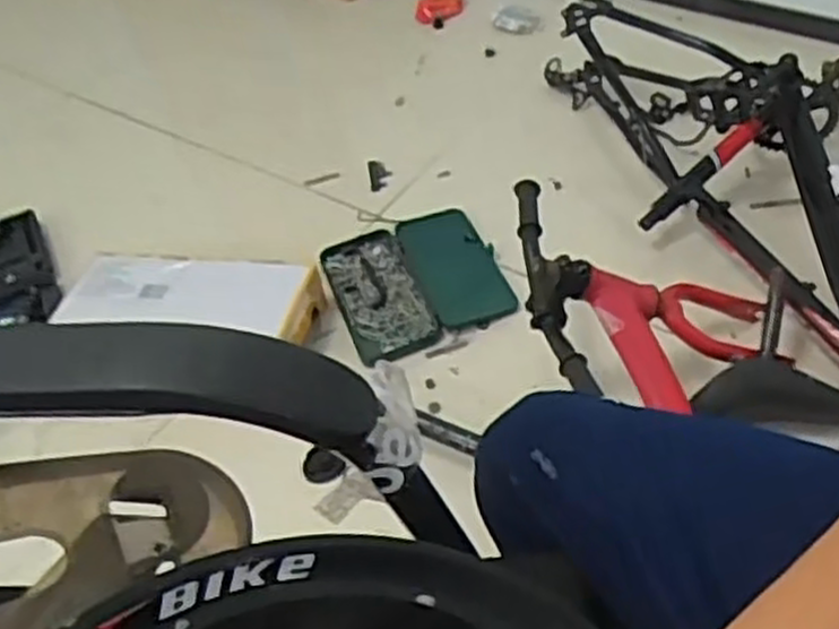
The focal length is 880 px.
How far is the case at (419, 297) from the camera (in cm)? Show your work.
Edge pixels: (340, 314), (493, 253)
True size ~ 24.8 cm
Size in pixels = sqrt((493 - 340)**2 + (314 - 253)**2) = 165 px
Distance from the camera = focal length * true size / size in pixels = 880 * 24.8 / 165 = 132.3 cm
